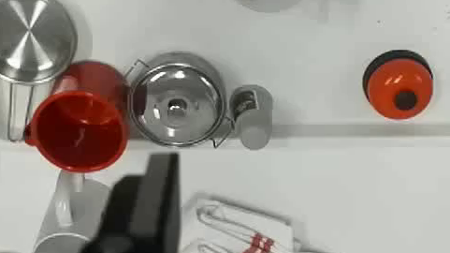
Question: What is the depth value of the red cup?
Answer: approx. 71.4 centimeters

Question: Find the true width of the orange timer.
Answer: approx. 7.0 centimeters

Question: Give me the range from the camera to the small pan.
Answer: approx. 69.3 centimeters

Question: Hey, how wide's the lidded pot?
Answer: approx. 10.0 centimeters

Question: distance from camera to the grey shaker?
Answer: approx. 69.9 centimeters

